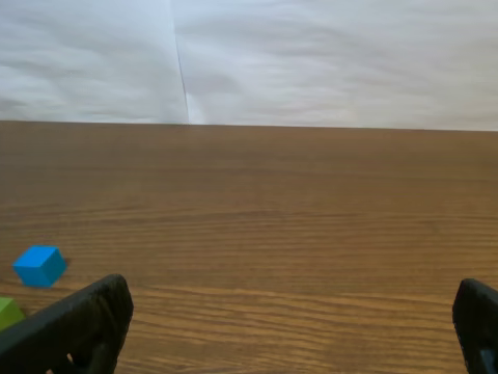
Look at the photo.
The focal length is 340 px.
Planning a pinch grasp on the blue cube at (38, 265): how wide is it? 4.1 cm
